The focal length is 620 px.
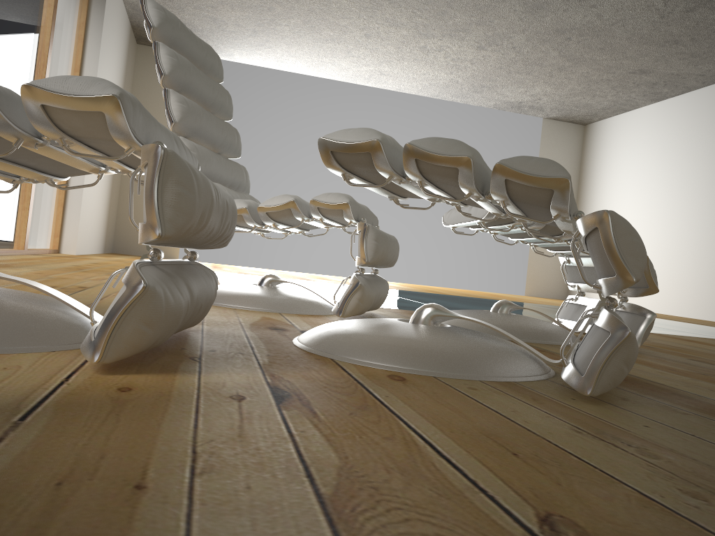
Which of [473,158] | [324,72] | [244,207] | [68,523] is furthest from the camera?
[324,72]

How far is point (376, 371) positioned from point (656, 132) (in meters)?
7.25

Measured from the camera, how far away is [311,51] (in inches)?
267

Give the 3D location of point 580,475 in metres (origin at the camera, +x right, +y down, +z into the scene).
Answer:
(0.21, 0.21, 0.58)

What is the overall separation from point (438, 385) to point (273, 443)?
44 cm

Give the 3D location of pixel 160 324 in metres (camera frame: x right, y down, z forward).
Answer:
(-0.27, 0.10, 0.85)

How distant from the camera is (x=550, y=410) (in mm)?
869

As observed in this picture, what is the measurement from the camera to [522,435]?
0.71m

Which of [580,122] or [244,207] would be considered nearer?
[244,207]

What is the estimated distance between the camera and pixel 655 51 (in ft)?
18.9

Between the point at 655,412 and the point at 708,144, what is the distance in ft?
21.3

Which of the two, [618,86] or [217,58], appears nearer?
[217,58]

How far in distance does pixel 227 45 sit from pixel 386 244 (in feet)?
18.6

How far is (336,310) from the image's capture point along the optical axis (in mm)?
1844

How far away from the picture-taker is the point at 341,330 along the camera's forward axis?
1.22 m

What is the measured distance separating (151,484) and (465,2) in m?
5.32

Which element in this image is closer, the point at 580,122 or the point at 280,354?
the point at 280,354

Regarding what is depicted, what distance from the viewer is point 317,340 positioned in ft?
3.94

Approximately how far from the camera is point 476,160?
3.48 ft

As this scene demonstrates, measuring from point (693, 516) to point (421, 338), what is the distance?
2.20ft

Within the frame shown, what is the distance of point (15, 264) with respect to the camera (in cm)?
294

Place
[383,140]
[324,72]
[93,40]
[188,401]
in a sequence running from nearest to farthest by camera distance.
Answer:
[188,401]
[383,140]
[93,40]
[324,72]

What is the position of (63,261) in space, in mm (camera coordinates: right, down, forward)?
(-1786, 72, 3756)
